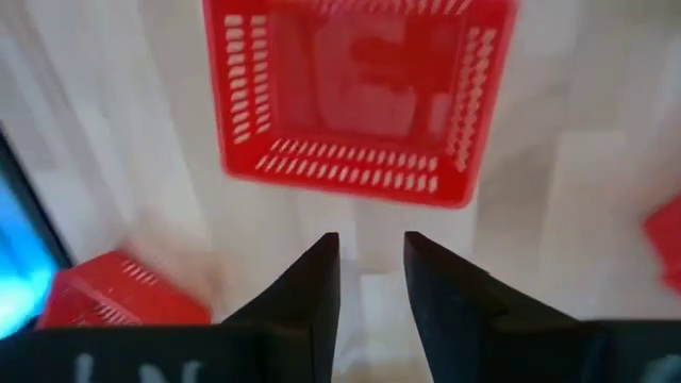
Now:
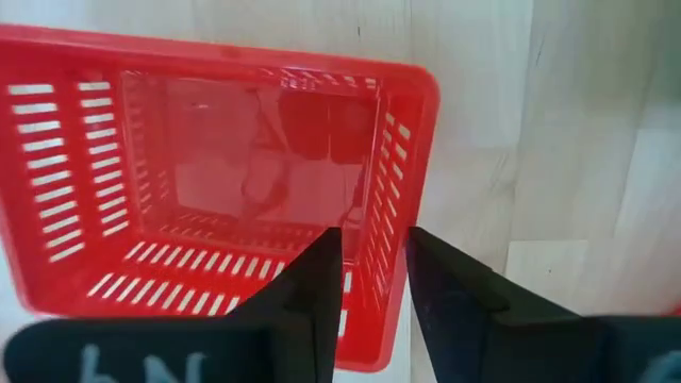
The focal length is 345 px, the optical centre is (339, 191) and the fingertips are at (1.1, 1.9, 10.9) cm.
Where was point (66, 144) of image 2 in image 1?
[245, 61]
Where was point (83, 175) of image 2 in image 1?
[250, 85]
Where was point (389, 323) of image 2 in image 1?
[471, 181]
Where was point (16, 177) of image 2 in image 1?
[224, 82]
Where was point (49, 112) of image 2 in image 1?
[239, 37]
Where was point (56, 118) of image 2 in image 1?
[242, 41]
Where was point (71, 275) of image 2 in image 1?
[245, 154]
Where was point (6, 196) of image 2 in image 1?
[221, 94]
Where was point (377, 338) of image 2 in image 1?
[464, 189]
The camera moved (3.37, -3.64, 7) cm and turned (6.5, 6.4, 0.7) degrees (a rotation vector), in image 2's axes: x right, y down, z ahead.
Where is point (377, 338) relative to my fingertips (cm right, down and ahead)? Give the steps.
Match in image 1: (464, 189)
Lens distortion: small
Without the rotation = (464, 189) rotated by (-6.5, -6.4, -0.7) degrees = (423, 226)
Disparity in y = 226 − 338 = -112 px
Pixels from centre = 226 − 191 = 35 px
Depth = (focal length × move down − pixels from centre × move ahead) ÷ disparity = (345 × (-3.64) − 35 × 7) ÷ (-112) = (-1255.8 − 245) ÷ (-112) = -1500.8 ÷ (-112) = 13.4 cm
Right of the camera = (x − centre x) × depth ÷ focal length = (377 − 339) × 13.4 ÷ 345 = 1.5 cm
Down from the camera = (y − centre y) × depth ÷ focal length = (338 − 191) × 13.4 ÷ 345 = 5.7 cm
From the fingertips = (right, down, depth) − fingertips = (1.5, 5.7, 13.4) − (1.1, 1.9, 10.9) = (0.4, 3.8, 2.5) cm
Between the fingers? no
